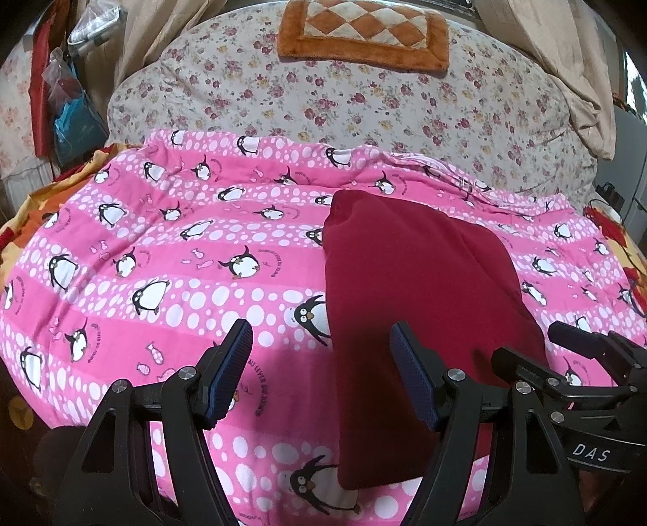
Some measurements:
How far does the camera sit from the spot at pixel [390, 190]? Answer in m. I'd say 0.452 m.
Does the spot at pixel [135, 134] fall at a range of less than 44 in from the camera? Yes
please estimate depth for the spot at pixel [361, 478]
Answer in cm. 9.7 cm or so.
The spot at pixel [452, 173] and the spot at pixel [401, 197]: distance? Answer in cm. Roughly 12.6 cm in a straight line.
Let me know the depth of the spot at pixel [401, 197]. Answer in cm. Close to 45.0 cm.
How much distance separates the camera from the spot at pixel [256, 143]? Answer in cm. 43.9 cm, roughly.
